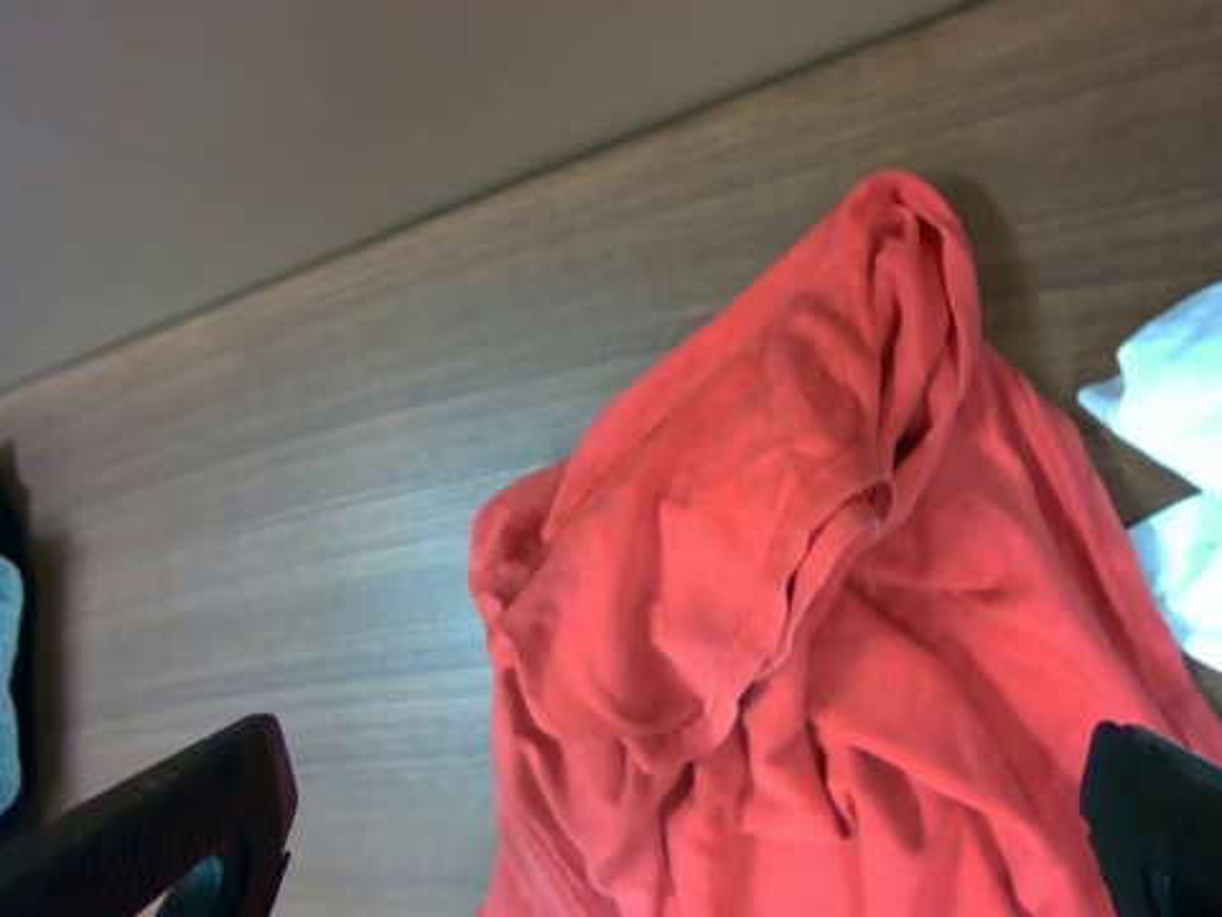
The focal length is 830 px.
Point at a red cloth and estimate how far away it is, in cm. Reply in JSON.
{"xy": [828, 632], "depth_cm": 29.8}
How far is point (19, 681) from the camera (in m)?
0.542
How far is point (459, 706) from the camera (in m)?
0.397
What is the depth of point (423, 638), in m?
0.410
